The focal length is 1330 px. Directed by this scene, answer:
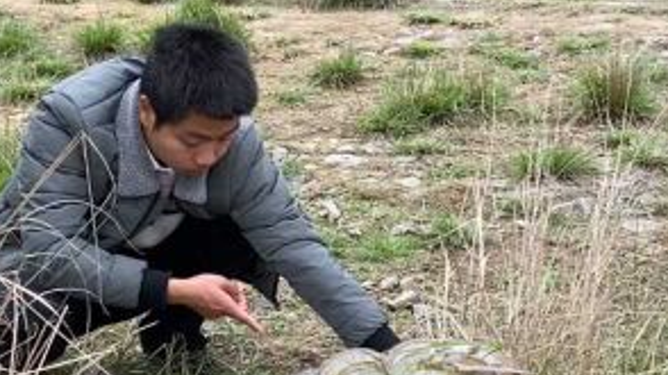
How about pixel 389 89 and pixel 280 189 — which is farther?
pixel 389 89

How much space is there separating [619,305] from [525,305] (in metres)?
0.59

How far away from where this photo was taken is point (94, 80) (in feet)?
7.93

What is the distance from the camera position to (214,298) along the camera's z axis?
2.24 metres

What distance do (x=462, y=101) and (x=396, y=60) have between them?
1012 millimetres

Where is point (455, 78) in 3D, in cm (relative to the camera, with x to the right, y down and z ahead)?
(43, -38, 468)

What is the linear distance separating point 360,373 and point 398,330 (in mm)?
982

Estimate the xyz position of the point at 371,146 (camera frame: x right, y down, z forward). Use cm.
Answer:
(12, -13, 427)

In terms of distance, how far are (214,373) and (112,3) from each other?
457 centimetres

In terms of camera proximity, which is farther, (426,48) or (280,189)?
(426,48)

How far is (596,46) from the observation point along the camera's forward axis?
549cm

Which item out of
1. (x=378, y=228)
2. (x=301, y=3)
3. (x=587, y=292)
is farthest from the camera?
(x=301, y=3)

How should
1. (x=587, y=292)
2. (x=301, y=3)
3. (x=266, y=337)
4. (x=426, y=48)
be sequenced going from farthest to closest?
(x=301, y=3)
(x=426, y=48)
(x=266, y=337)
(x=587, y=292)

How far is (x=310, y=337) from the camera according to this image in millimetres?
2922

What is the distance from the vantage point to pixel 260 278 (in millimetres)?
2637

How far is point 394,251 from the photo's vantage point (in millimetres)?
3321

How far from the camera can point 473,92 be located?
4590 millimetres

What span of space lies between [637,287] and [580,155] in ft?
3.91

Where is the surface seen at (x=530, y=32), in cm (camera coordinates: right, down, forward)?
(86, -68, 587)

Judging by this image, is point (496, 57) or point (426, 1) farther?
point (426, 1)

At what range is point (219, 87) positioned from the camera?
7.14 ft

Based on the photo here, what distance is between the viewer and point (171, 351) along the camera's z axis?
2673 millimetres

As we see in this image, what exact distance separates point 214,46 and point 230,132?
0.15 metres
